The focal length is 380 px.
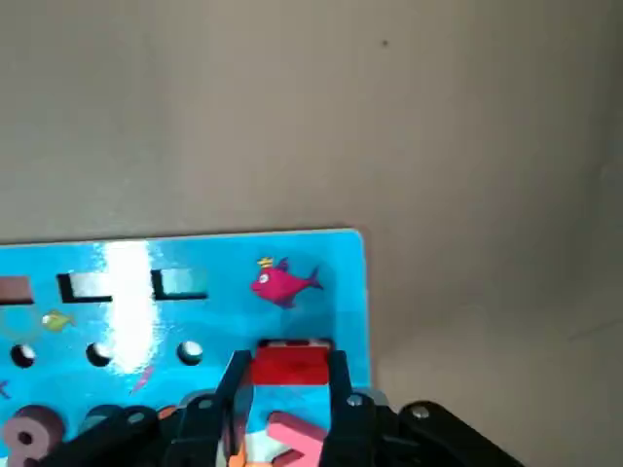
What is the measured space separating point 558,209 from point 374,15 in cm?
10.3

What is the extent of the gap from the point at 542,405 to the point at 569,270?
2.42 inches

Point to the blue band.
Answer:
(194, 263)

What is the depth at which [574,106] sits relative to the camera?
139 millimetres

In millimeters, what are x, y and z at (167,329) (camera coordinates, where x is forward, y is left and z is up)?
(172, 66, -43)

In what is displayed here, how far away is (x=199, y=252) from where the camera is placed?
16.3 cm

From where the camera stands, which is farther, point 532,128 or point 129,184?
point 129,184

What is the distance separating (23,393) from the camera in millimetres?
185

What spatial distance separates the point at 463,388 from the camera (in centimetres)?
16.6

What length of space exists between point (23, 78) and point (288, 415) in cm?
18.6

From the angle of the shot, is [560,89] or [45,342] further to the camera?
[45,342]

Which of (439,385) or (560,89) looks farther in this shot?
(439,385)

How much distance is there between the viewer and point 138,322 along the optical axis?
17.2 centimetres

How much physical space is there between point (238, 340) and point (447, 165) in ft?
0.381

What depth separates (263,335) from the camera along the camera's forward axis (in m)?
0.167

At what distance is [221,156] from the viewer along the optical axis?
0.156m

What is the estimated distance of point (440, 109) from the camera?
5.66 inches

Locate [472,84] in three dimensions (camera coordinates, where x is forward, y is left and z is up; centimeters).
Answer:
(14.1, -6.0, 5.7)
